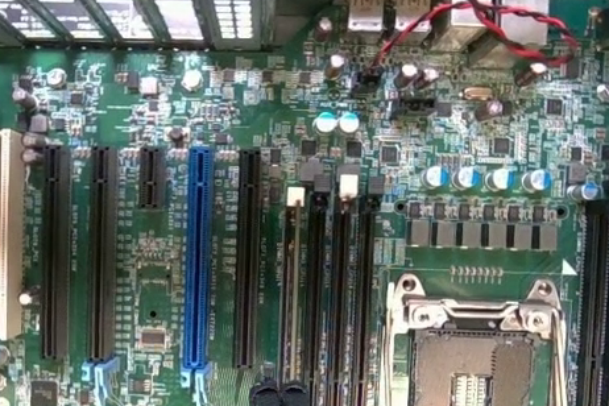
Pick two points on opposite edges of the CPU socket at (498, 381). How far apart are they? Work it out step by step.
Physical size ≈ 7.6 cm
Endpoints: (380, 377), (565, 384)
Size in the image = √((565 - 380)² + (384 - 377)²) = 185 px
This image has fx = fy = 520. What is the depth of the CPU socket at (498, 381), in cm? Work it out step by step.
Depth = focal length × physical size / size in the image = 520 × 7.6 / 185 = 21.4 cm
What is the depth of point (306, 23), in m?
0.22
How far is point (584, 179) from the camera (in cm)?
21.2
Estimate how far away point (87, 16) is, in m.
0.19
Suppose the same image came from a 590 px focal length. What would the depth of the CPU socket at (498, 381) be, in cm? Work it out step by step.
Depth = focal length × physical size / size in the image = 590 × 7.6 / 185 = 24.2 cm
